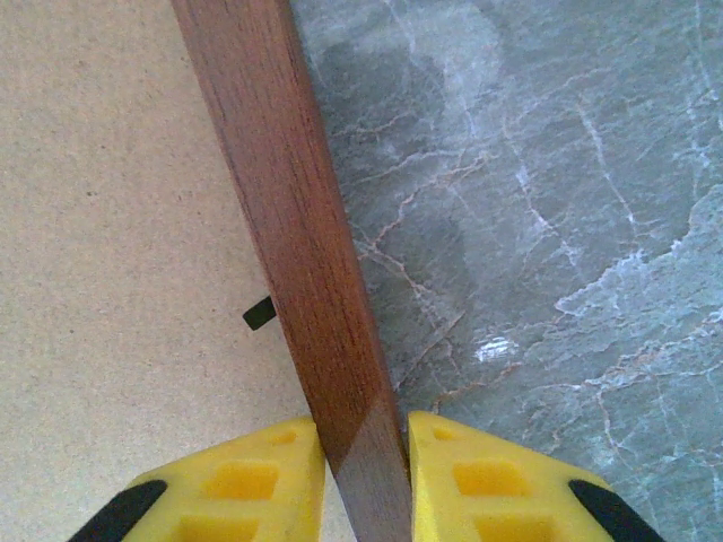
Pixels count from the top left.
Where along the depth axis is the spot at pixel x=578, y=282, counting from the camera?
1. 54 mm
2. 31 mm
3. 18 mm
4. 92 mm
4
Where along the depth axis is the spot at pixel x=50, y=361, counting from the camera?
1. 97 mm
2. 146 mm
1
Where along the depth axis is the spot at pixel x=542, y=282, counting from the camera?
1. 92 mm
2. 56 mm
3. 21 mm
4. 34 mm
1
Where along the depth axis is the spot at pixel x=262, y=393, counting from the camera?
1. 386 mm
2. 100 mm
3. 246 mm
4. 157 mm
2
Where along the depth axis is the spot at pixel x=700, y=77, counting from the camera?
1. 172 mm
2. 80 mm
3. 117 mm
2
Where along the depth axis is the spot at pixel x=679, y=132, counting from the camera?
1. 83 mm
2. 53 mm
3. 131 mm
1
